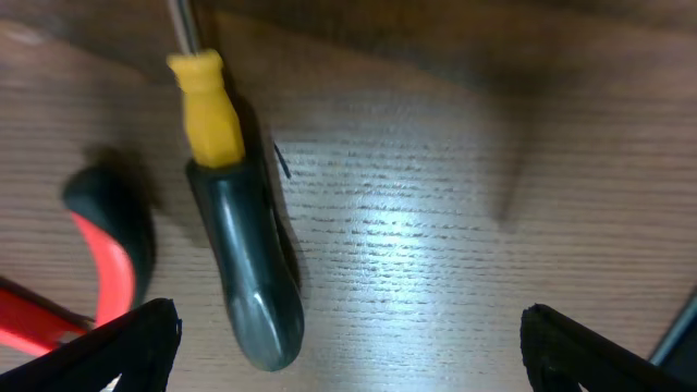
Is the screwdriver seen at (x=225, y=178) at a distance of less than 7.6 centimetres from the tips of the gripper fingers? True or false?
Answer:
true
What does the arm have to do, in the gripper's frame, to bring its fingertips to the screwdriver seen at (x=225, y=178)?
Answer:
2.8 centimetres to the left; 4.0 centimetres up; 0.6 centimetres forward
